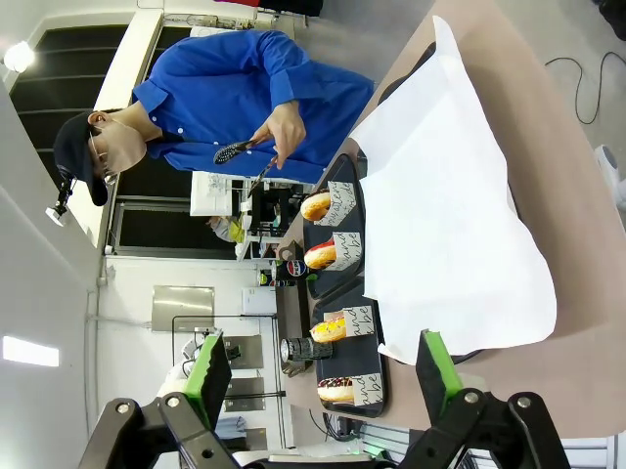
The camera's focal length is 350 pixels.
Question: What's the distance to the spot at pixel x=457, y=222 from the camera position? Round it.
Answer: ~38 centimeters

Question: What depth does the camera see the spot at pixel x=210, y=360 at? Round it.
Answer: ~11 centimeters

Question: For this image, determine the depth of the spot at pixel x=124, y=227. Round it.
Answer: ~322 centimeters

Question: how far away is the spot at pixel x=377, y=38 from the camera in this shot
Round it.
Answer: ~213 centimeters

Question: Which is nearer to the camera, would you say: the spot at pixel x=616, y=317 or the spot at pixel x=103, y=441?
Answer: the spot at pixel x=103, y=441

Question: What's the camera's distance to the spot at pixel x=528, y=166? Round it.
Answer: ~31 centimeters

Question: Now find how far the spot at pixel x=457, y=222 is from the spot at pixel x=377, y=38. Round it.
Answer: ~225 centimeters

